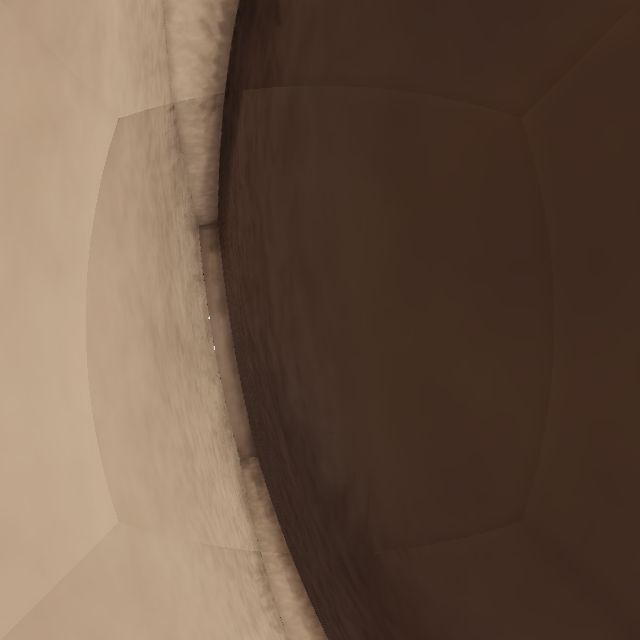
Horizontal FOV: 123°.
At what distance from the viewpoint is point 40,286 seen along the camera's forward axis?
0.386ft

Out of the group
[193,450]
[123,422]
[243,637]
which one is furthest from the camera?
[193,450]

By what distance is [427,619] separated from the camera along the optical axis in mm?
95

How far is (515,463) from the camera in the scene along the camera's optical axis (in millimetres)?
58

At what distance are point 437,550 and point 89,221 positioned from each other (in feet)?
1.053

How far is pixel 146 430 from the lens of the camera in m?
0.274

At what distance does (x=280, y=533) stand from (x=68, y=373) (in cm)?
193.6

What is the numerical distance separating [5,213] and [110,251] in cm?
17.7

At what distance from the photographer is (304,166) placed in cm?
16.9

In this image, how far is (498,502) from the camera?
0.207 feet

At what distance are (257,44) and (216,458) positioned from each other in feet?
3.303

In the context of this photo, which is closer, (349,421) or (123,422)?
(349,421)

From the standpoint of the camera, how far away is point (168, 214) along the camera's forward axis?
663 millimetres

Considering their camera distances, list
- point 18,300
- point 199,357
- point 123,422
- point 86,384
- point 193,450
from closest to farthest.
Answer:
point 18,300 < point 86,384 < point 123,422 < point 193,450 < point 199,357

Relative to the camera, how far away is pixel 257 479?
2195mm

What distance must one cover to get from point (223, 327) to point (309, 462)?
7.487 feet

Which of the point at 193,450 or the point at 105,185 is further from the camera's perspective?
the point at 193,450

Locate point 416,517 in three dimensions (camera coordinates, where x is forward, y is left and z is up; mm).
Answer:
(106, -42, -86)

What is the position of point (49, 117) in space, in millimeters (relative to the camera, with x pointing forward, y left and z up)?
(102, 175, 131)

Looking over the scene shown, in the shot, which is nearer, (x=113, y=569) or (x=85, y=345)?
(x=113, y=569)

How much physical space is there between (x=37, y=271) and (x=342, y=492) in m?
0.255

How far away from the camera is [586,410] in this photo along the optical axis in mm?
40

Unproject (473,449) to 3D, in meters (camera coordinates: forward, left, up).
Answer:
(0.074, -0.045, -0.038)
